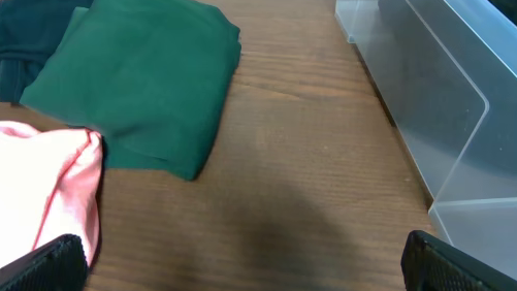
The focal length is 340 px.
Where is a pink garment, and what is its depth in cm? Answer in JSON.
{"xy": [0, 178], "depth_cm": 20.1}
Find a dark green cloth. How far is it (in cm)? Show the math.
Location: (133, 79)
Opposite edges: (59, 48), (221, 109)
Span in the image = √((221 − 59)² + (109 − 48)²) = 173 px
Real span ≈ 12.4 cm
Depth = focal length × real span / span in the image = 340 × 12.4 / 173 = 24.4 cm
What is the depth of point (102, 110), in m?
0.227
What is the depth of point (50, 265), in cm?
7.9
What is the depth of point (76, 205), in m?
0.209
